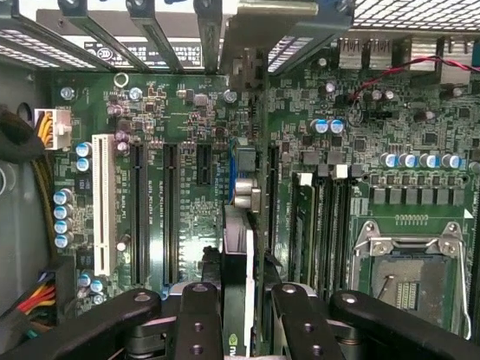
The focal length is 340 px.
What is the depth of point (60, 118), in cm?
19.3
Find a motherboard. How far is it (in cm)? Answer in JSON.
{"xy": [360, 186], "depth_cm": 21.8}
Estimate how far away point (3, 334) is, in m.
0.160
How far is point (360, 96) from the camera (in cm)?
21.0
